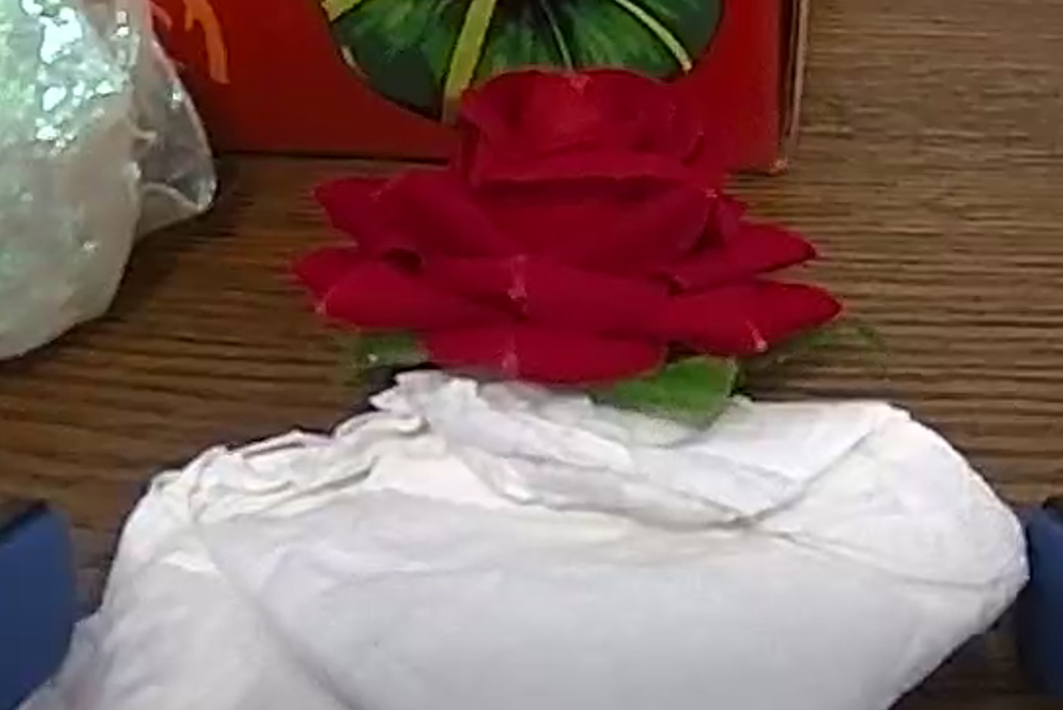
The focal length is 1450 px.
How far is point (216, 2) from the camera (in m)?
0.212
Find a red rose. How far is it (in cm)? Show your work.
Location: (585, 249)
Opposite edges: (297, 275), (732, 197)
Apparent span = sqrt((732 - 297)^2 + (275 - 197)^2) = 442 px
Real span: about 5.2 cm
Depth = focal length * real span / apparent span = 1450 * 5.2 / 442 = 17.1 cm
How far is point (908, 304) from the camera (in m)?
0.194
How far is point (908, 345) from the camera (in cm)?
18.9
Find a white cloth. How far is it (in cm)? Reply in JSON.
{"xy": [477, 644], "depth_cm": 12.5}
